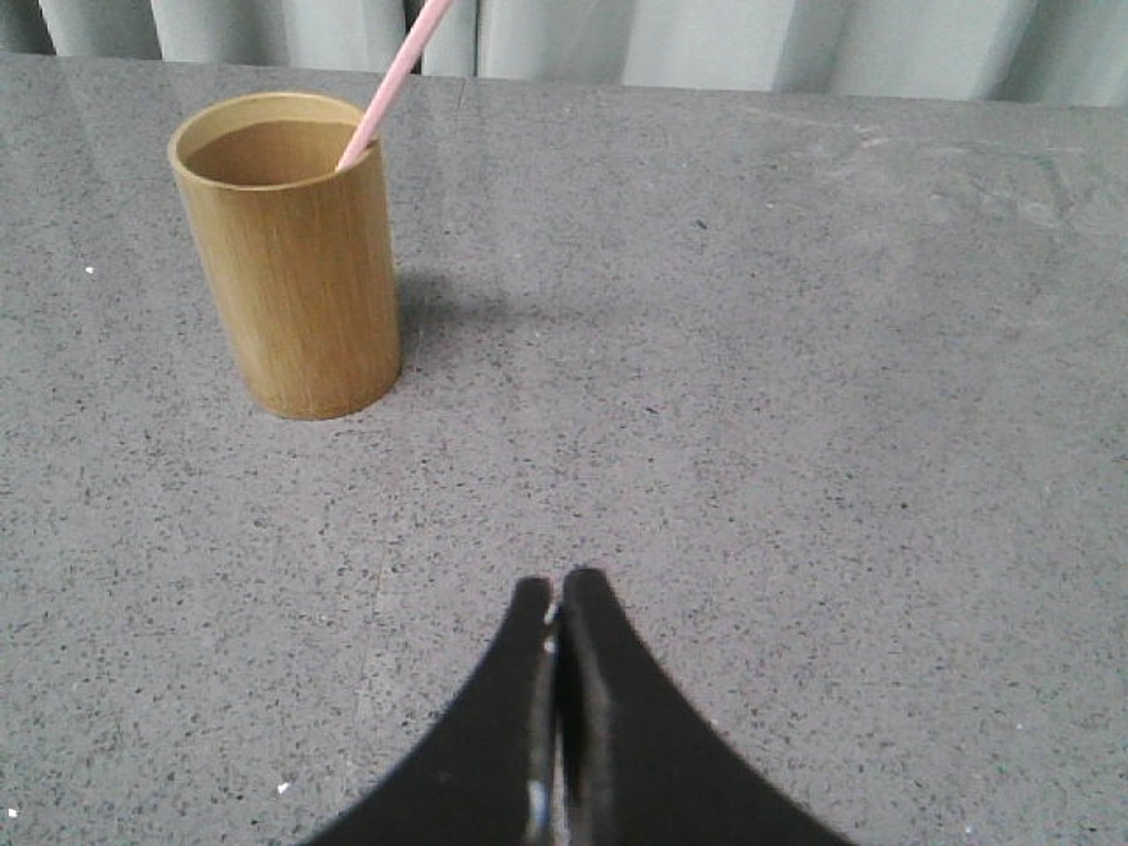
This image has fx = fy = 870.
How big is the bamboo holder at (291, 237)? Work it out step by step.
Real size: about 14.6 cm
Edge pixels: (255, 93), (355, 409)
Apparent size = sqrt((355 - 255)^2 + (409 - 93)^2) = 331 px
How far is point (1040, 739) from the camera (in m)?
0.324
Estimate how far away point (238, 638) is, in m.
0.337
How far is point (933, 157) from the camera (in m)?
0.630
